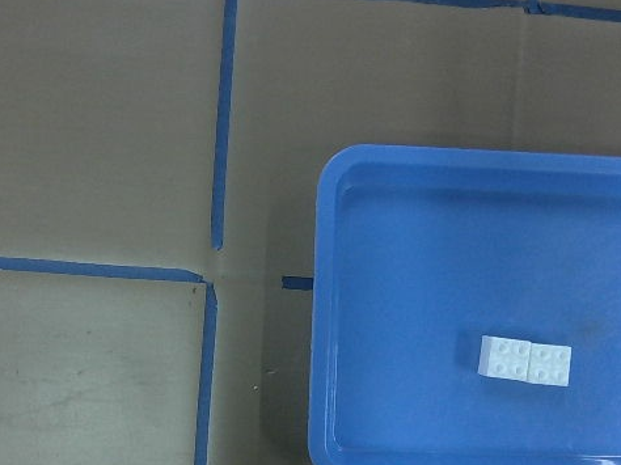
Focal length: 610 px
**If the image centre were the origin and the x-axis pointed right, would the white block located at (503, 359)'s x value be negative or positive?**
Positive.

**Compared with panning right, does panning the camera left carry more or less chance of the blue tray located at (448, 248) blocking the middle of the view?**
Less.

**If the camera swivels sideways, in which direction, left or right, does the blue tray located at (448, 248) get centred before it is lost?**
Right.

